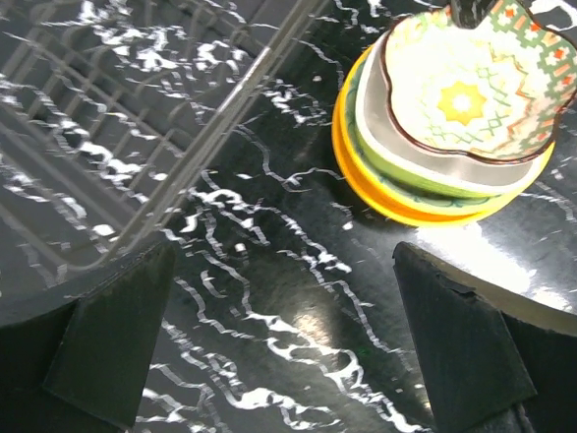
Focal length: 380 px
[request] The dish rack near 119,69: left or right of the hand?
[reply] Left.
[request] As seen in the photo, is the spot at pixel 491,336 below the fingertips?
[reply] Yes.
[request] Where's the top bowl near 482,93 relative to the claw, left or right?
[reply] Right.
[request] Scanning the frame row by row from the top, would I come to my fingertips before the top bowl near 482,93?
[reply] No.
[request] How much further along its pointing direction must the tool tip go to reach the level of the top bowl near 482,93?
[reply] 10.6 centimetres.
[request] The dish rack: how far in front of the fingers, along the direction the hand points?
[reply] 23.5 centimetres.
